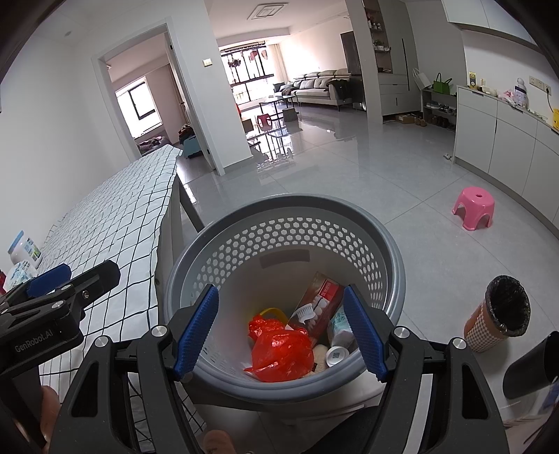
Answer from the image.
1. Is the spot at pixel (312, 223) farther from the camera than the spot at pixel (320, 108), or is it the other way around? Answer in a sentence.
The spot at pixel (320, 108) is more distant.
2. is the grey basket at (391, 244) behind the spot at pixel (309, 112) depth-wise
no
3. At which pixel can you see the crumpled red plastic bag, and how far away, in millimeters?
(280, 349), 264 mm
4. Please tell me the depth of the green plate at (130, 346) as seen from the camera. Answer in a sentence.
I don't see any green plate in this image.
